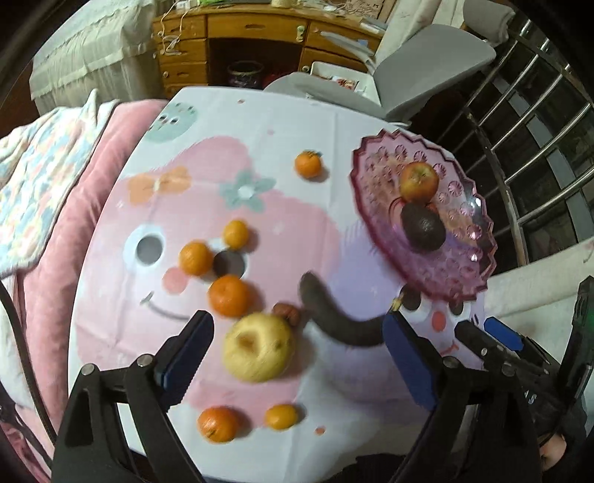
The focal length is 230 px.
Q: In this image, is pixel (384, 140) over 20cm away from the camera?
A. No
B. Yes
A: B
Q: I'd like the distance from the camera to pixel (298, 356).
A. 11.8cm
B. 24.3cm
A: B
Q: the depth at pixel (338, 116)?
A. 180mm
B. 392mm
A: B
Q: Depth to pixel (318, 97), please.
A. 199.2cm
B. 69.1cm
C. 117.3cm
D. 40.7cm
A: D
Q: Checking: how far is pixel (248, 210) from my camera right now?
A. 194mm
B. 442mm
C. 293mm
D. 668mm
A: C
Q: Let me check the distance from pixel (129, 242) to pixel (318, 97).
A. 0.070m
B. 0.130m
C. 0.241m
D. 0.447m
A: D
